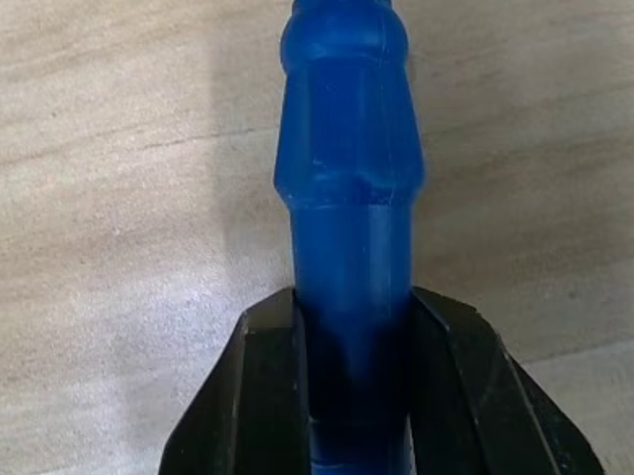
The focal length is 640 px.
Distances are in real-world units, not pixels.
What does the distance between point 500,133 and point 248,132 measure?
4.4cm

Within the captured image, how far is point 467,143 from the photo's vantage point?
11.4cm

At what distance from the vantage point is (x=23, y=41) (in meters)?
0.119

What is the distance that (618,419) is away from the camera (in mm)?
111

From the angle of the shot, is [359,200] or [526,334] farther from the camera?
[526,334]

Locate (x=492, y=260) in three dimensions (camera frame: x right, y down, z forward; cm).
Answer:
(3.0, 0.4, 11.3)

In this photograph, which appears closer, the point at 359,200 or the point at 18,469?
the point at 359,200

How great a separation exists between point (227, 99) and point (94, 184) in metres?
0.029

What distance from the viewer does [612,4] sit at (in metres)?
0.117

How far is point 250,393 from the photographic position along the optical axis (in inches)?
2.71

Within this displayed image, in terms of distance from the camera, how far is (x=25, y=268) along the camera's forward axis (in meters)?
0.116

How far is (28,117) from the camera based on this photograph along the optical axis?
11.8 cm

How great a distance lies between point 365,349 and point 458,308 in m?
0.014

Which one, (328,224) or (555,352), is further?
(555,352)

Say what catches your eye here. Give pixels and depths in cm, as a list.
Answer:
- slim blue-handled screwdriver (349,211): 8.7 cm

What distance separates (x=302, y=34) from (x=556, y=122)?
0.164ft

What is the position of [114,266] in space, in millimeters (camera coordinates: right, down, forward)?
(-37, 5, 116)

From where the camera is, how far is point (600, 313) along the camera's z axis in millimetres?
112
